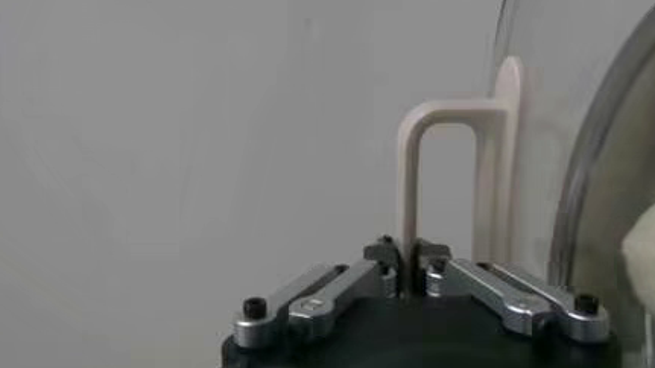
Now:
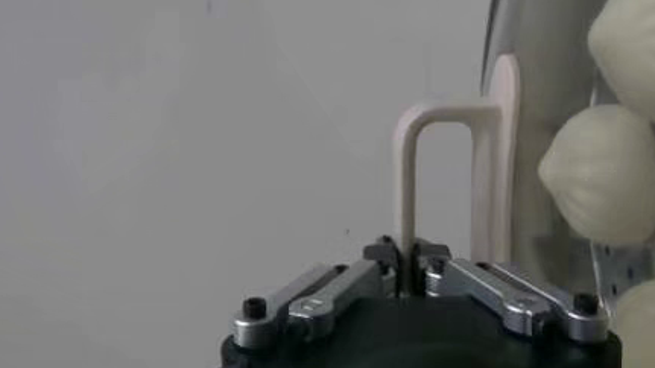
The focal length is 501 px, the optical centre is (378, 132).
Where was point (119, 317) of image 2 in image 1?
[154, 299]
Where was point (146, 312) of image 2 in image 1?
[181, 300]
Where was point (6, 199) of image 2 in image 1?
[76, 164]
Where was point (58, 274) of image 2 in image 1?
[106, 245]
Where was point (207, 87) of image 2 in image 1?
[290, 99]
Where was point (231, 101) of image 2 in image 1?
[309, 116]
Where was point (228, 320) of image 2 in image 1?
hidden
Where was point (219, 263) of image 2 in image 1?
[262, 267]
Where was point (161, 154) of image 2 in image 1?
[232, 152]
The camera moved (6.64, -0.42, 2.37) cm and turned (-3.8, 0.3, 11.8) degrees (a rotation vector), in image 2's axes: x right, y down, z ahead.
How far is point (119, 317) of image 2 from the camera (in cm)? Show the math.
Match in image 1: (154, 299)
Lens distortion: small
Corrected for the turn = (154, 299) rotated by (3.8, -0.3, -11.8) degrees = (191, 305)
Disparity in x = 191 − 119 = 72 px
Pixels from centre = 191 − 378 = -187 px
Depth = (focal length × move right − pixels from centre × move ahead) ÷ disparity = (501 × 6.64 − (-187) × 2.37) ÷ 72 = (3326.64 − (-443.19)) ÷ 72 = 3769.83 ÷ 72 = 52.4 cm
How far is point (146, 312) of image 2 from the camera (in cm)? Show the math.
Match in image 1: (181, 300)
Lens distortion: small
Corrected for the turn = (181, 300) rotated by (3.8, -0.3, -11.8) degrees = (217, 300)
Disparity in x = 217 − 146 = 71 px
Pixels from centre = 217 − 378 = -161 px
Depth = (focal length × move right − pixels from centre × move ahead) ÷ disparity = (501 × 6.64 − (-161) × 2.37) ÷ 71 = (3326.64 − (-381.57)) ÷ 71 = 3708.21 ÷ 71 = 52.2 cm
